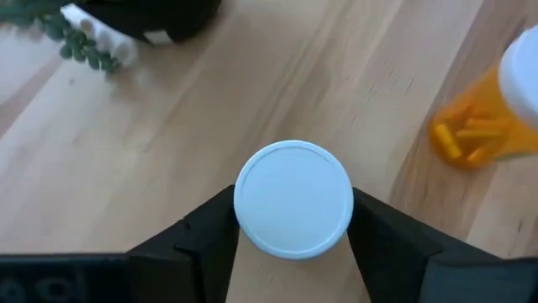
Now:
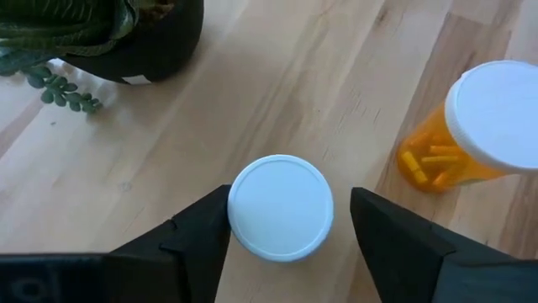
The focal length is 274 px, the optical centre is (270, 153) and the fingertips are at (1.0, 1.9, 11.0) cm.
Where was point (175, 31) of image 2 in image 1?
out of view
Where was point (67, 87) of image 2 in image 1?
[87, 43]
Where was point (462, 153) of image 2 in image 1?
[512, 122]
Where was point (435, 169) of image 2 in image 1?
[470, 144]
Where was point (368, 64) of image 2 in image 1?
[403, 30]
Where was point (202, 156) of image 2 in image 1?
[222, 122]
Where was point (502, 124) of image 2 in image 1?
out of view
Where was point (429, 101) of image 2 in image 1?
[467, 73]
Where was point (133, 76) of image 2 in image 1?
[154, 30]
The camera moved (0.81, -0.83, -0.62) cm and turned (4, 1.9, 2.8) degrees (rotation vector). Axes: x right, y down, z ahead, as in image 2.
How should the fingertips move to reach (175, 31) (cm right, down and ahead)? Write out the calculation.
In image 1: out of view, so can't triangulate
Estimated depth ≈ 14.7 cm
Right of the camera = (x - centre x) · depth / focal length = (175 - 270) · 14.7 / 274 = -5.1 cm
Down from the camera = (y - centre y) · depth / focal length = (31 - 153) · 14.7 / 274 = -6.5 cm
Offset = (right, down, depth) - fingertips = (-5.1, -6.5, 14.7) - (1.0, 1.9, 11.0) = (-6.1, -8.4, 3.7) cm
Between the fingers? no
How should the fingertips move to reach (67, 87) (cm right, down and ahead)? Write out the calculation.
In image 1: (87, 43)
Lens distortion: small, but the shift is too small to rely on once the turn is undone
Estimated depth ≈ 16.6 cm
Right of the camera ≈ -12.5 cm
Down from the camera ≈ -4.1 cm
Offset = (right, down, depth) - fingertips = (-12.5, -4.1, 16.6) - (1.0, 1.9, 11.0) = (-13.5, -6.0, 5.6) cm
Between the fingers? no
